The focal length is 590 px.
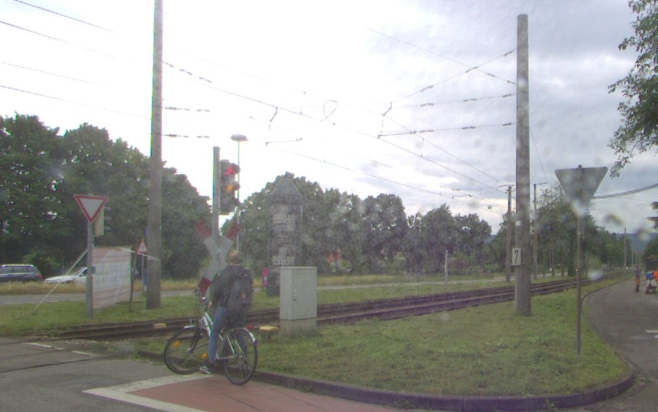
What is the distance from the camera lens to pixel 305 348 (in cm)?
941

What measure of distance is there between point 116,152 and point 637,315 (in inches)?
1981

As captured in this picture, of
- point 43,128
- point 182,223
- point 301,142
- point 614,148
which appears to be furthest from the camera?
point 182,223

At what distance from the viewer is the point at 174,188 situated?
62399mm

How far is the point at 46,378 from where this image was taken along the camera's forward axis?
8.40m

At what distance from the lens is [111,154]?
5860 centimetres

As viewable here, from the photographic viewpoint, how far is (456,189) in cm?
3225

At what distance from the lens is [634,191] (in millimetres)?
47776

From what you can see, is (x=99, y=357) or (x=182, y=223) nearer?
(x=99, y=357)

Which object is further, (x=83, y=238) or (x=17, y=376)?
(x=83, y=238)

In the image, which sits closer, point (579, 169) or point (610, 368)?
point (610, 368)

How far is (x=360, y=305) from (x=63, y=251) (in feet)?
124

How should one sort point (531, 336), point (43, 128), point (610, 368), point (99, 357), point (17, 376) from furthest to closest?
point (43, 128)
point (531, 336)
point (99, 357)
point (17, 376)
point (610, 368)

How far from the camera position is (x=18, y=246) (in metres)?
57.5

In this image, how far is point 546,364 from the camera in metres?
7.82

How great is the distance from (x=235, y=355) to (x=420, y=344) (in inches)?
135

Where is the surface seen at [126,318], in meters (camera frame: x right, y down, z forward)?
(-5.56, 3.06, 17.50)

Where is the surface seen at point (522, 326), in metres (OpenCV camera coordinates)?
(4.64, 2.76, 13.51)

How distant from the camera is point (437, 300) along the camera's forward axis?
28245 mm

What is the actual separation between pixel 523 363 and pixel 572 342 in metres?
3.17

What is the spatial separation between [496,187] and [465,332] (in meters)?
20.0

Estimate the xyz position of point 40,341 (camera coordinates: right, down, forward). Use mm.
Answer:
(-5668, 2628, 12745)

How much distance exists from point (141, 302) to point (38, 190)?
3617cm
